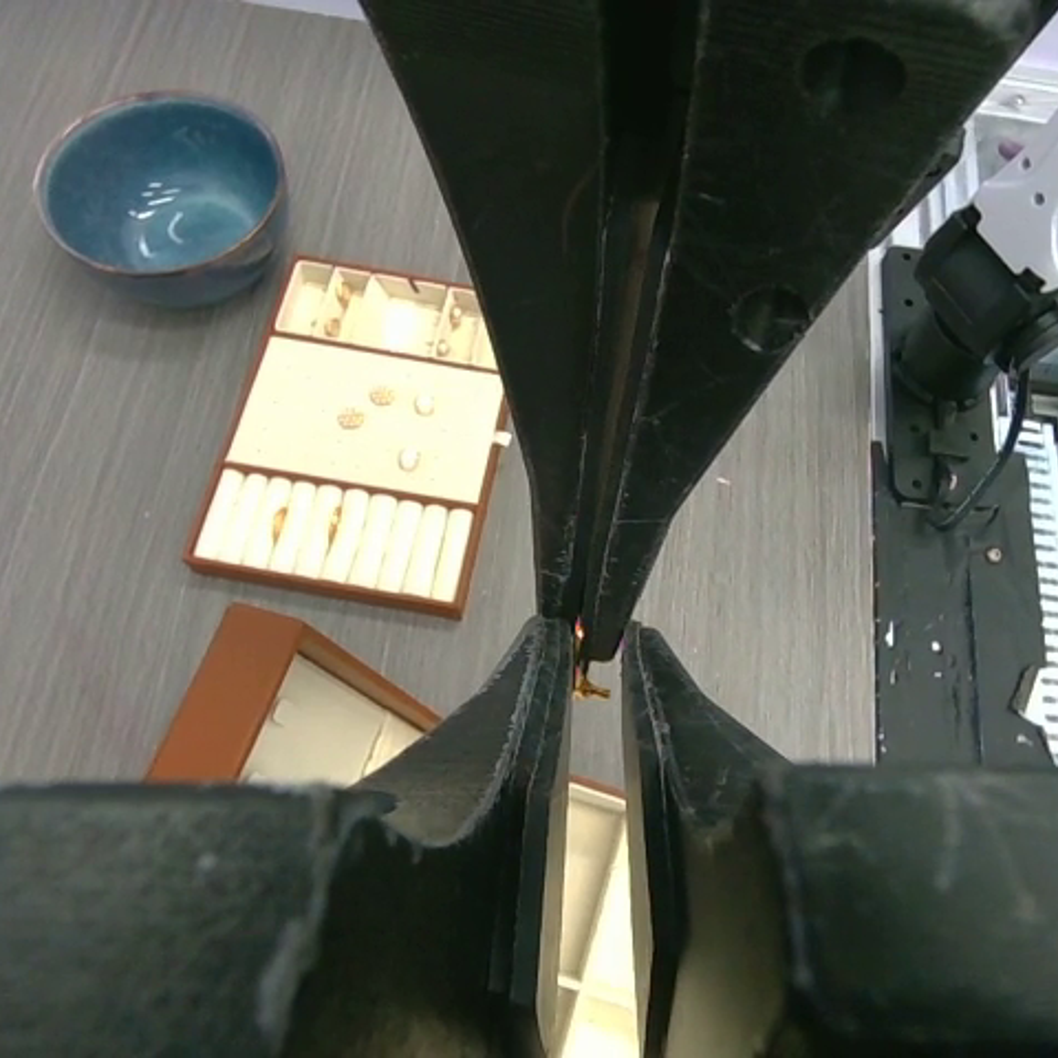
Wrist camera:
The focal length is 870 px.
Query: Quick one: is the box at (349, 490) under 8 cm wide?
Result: No.
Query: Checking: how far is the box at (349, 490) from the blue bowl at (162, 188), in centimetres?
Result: 25 cm.
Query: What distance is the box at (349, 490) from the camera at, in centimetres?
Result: 50 cm.
